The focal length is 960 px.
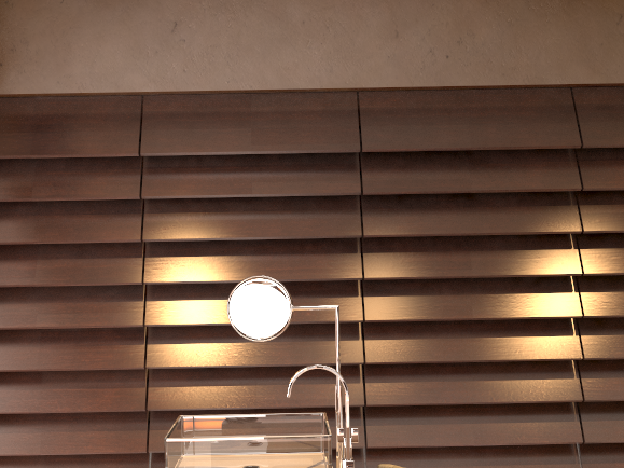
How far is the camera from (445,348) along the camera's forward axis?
429cm

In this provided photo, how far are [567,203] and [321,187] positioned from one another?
1.12m

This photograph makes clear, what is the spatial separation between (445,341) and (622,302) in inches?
32.0

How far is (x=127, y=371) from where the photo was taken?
14.1ft

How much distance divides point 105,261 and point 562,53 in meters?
2.26

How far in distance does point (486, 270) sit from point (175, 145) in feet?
4.91

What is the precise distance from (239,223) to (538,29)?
5.25 ft

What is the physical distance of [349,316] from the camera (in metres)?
4.26

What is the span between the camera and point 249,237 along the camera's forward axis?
425 cm

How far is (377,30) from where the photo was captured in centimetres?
437

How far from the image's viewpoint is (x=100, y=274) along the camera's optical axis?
424cm

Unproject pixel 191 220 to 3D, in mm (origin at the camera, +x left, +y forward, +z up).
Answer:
(541, 4290, 59)

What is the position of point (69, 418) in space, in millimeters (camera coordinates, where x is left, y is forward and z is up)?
(1105, 4285, -841)

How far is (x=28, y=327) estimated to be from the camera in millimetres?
4210

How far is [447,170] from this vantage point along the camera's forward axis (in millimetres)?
4335

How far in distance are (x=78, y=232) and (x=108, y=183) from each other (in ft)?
0.83

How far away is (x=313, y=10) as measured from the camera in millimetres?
4360

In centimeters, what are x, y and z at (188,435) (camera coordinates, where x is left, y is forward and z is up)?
(34, 262, -56)
